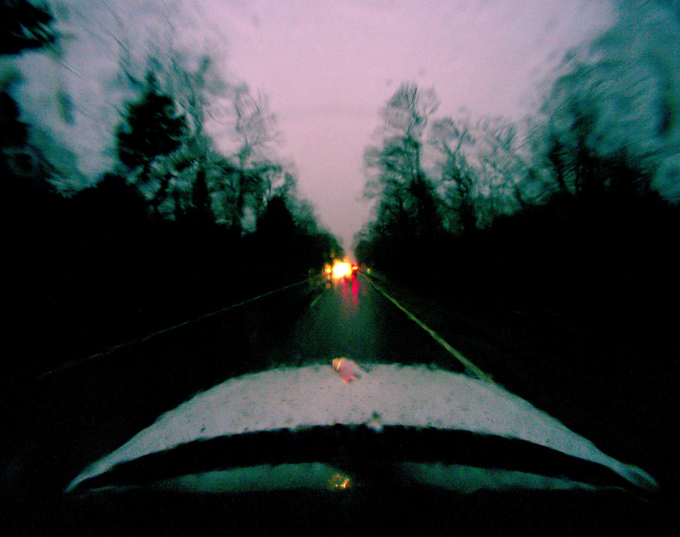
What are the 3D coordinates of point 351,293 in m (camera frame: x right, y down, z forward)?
(1.33, 2.85, 29.99)

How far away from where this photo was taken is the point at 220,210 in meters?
28.4

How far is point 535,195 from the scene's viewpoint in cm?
1428

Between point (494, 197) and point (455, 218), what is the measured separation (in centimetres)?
829

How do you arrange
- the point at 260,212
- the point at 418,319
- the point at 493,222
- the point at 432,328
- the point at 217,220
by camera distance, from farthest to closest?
the point at 260,212 > the point at 217,220 > the point at 493,222 > the point at 418,319 > the point at 432,328

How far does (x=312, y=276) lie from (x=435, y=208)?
19.4 metres

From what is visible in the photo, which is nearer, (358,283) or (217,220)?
(217,220)

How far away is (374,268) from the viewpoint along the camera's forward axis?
123ft

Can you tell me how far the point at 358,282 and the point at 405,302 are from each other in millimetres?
19407

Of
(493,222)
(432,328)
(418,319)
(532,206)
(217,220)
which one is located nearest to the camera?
(432,328)

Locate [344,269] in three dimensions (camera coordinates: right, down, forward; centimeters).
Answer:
(49, 18, 3011)

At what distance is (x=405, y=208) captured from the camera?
4248cm

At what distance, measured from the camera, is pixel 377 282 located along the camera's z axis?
22.7m

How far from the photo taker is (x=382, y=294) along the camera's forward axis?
1440 centimetres

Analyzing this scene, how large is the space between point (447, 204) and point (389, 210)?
65.6 feet

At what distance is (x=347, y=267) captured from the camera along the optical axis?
3009cm

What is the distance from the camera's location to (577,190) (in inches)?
465

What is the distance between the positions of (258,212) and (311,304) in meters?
22.3

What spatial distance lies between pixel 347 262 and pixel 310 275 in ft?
31.5

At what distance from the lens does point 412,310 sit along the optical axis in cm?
893

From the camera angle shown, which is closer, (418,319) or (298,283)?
(418,319)

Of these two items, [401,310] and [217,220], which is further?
[217,220]

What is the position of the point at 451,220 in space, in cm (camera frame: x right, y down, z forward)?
(960, -408, 2251)
